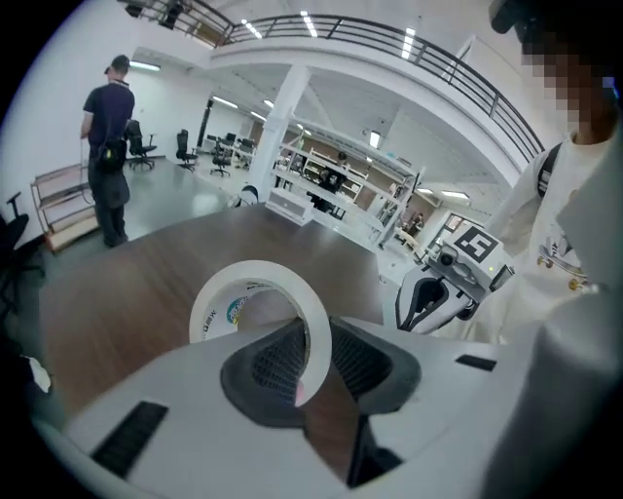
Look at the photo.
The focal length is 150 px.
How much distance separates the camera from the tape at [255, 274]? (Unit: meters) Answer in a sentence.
It's 0.107 metres away.
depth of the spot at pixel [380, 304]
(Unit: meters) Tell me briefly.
0.558 metres.
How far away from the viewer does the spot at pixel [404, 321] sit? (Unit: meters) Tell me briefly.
Close to 0.144 metres.
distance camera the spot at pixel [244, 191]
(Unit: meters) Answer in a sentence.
That's 2.106 metres.
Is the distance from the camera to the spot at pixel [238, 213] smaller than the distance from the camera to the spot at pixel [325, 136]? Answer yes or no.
Yes.
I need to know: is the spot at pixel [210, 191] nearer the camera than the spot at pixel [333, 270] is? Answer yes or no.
No.
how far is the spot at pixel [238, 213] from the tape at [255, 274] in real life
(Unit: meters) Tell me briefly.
Roughly 0.674 metres.
